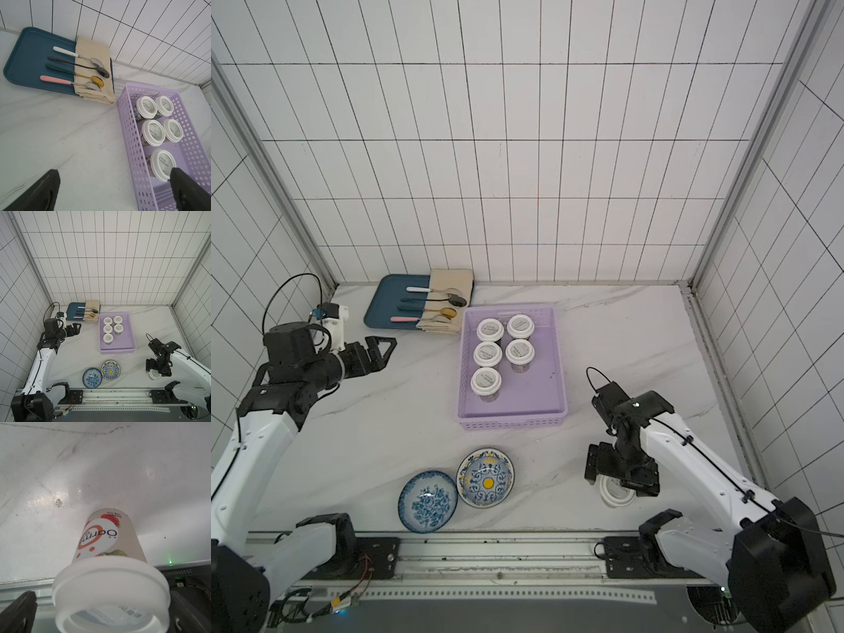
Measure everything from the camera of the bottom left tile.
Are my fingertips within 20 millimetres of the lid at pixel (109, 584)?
no
